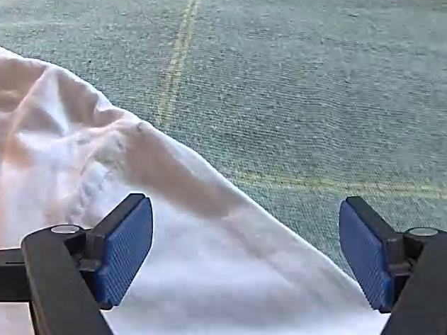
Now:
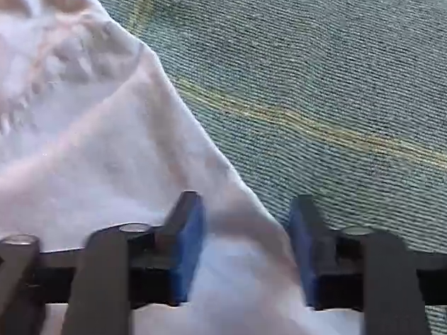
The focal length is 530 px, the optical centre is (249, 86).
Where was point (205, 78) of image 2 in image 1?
[242, 163]
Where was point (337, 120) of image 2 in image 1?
[364, 178]
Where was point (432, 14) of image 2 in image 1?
[415, 79]
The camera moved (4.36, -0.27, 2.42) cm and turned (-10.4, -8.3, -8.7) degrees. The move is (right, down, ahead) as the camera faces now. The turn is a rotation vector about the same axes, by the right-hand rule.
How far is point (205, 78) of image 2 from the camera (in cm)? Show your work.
Same point in image 1: (242, 163)
Lens distortion: small
Corrected for the turn = (242, 163) rotated by (10.4, 8.3, 8.7) degrees = (315, 71)
Shift in x = 315 − 205 = 110 px
Pixels from centre = 315 − 249 = 66 px
Depth = (focal length × move right − pixels from centre × move ahead) / shift = (530 × 4.36 − 66 × 2.42) / 110 = (2310.8 − 159.72) / 110 = 2151.08 / 110 = 19.6 cm
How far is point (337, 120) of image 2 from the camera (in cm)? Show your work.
Same point in image 1: (364, 178)
Lens distortion: small
Corrected for the turn = (364, 178) rotated by (10.4, 8.3, 8.7) degrees = (436, 105)
Shift in x = 436 − 337 = 99 px
Pixels from centre = 436 − 249 = 187 px
Depth = (focal length × move right − pixels from centre × move ahead) / shift = (530 × 4.36 − 187 × 2.42) / 99 = (2310.8 − 452.54) / 99 = 1858.26 / 99 = 18.8 cm
